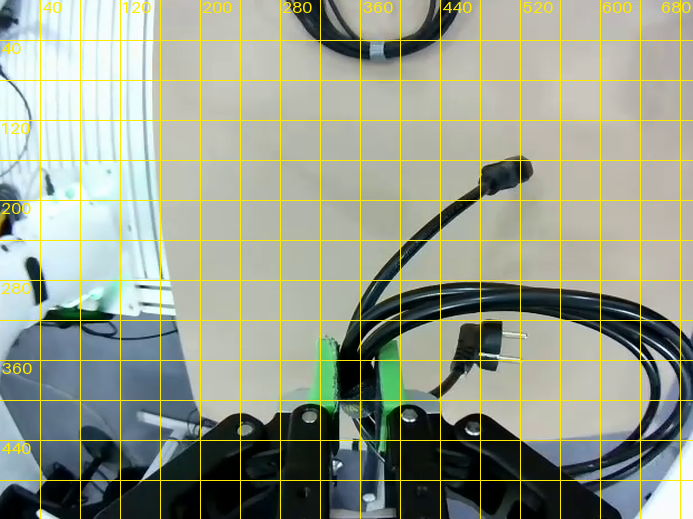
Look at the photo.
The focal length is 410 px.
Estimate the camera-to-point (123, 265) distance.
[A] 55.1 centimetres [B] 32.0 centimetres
[A] 55.1 centimetres
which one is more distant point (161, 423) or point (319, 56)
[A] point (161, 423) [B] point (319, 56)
[A] point (161, 423)
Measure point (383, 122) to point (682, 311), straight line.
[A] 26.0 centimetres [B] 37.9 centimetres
[B] 37.9 centimetres
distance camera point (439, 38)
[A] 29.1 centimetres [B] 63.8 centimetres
[A] 29.1 centimetres
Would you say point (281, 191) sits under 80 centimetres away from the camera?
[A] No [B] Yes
[B] Yes
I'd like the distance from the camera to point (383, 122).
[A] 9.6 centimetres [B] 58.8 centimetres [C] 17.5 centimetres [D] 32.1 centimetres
[D] 32.1 centimetres
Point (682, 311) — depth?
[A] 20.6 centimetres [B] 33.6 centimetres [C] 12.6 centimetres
[B] 33.6 centimetres
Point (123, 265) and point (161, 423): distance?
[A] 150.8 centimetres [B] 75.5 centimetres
[A] 150.8 centimetres
